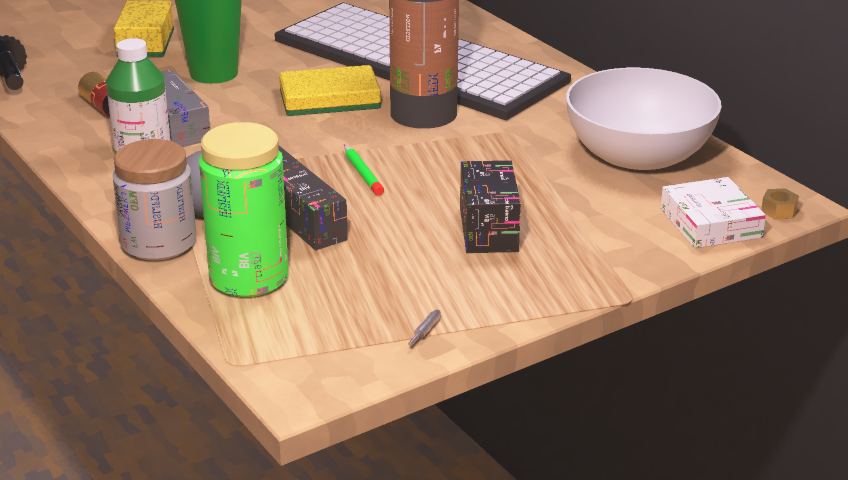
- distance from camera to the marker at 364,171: 5.0 ft
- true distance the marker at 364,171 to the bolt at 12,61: 1.6 ft
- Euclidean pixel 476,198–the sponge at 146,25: 2.0 ft
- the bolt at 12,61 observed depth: 5.6 ft
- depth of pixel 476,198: 4.6 ft
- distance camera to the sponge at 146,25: 5.9 ft
